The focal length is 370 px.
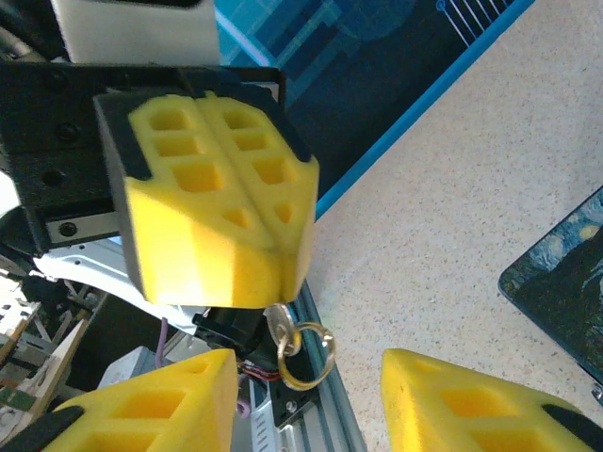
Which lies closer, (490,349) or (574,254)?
(574,254)

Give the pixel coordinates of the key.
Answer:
[280, 327]

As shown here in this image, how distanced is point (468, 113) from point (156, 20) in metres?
0.540

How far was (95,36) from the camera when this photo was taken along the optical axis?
12.1cm

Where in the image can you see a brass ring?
(306, 360)

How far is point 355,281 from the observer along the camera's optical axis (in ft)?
1.706

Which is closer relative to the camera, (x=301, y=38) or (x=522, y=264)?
(x=522, y=264)

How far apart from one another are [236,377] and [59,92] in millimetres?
95

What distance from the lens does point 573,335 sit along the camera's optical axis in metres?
0.217

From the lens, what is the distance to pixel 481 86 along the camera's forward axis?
0.574 metres

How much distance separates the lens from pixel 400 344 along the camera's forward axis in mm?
400

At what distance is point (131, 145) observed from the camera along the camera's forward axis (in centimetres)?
8.8

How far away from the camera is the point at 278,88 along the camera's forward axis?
0.518ft

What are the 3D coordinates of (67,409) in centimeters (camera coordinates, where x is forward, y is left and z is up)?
(6.4, 4.1, -3.1)

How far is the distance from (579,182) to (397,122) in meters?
0.418

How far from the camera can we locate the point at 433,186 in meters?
0.516

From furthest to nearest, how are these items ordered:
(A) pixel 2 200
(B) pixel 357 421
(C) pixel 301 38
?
1. (C) pixel 301 38
2. (B) pixel 357 421
3. (A) pixel 2 200

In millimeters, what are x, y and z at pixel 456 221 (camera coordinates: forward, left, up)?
(445, -186, 10)

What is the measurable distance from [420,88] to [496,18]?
0.181 m
